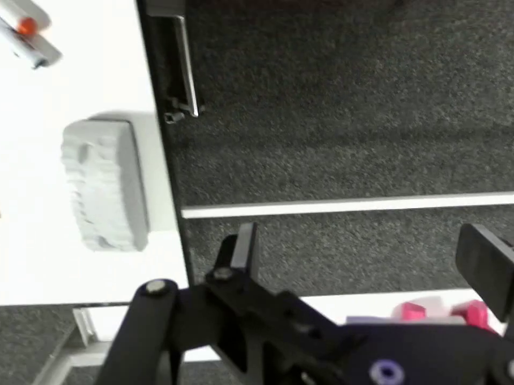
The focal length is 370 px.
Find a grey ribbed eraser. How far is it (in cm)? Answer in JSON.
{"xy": [100, 161], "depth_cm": 32.9}
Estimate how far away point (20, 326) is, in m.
1.442
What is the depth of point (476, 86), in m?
1.109
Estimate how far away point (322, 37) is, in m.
1.036
